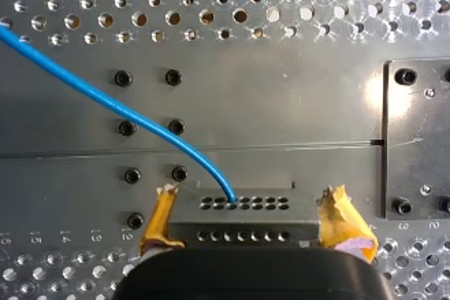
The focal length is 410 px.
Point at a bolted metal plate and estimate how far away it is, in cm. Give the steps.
Location: (427, 102)
Edges: (428, 60), (428, 218)
Size in pixels = 218 - 60 = 158 px
True size: about 9.8 cm
Distance from the camera = focal length * true size / size in pixels = 410 * 9.8 / 158 = 25.4 cm
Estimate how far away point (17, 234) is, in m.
0.270
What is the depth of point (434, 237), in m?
0.271
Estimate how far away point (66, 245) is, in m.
0.271
